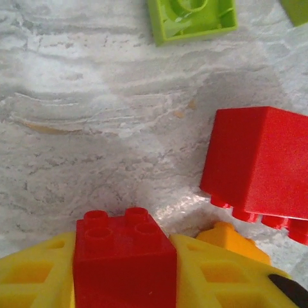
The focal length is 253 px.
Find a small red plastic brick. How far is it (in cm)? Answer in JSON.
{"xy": [120, 233], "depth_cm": 8.7}
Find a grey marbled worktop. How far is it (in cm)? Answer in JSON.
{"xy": [43, 142], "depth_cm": 10.2}
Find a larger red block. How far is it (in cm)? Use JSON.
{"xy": [264, 164], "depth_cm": 8.9}
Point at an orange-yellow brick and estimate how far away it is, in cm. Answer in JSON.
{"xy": [228, 237], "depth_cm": 10.9}
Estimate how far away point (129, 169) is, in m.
0.111
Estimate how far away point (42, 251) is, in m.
0.075
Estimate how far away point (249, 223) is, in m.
0.128
